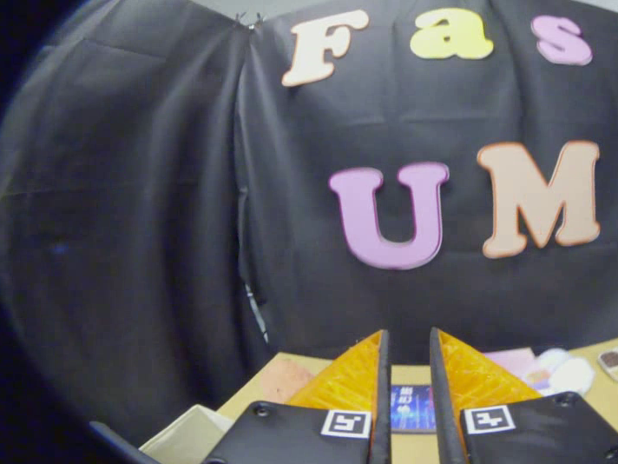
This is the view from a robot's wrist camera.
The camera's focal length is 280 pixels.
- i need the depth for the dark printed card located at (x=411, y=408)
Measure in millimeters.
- 419 mm
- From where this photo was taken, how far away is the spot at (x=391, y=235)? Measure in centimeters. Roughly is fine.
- 71 cm
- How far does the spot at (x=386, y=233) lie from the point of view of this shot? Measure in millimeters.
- 714 mm
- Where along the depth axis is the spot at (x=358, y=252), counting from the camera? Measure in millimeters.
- 744 mm
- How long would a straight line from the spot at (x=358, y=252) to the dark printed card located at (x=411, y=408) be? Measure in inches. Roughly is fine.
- 18 in
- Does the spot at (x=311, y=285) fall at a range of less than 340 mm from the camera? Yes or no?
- No
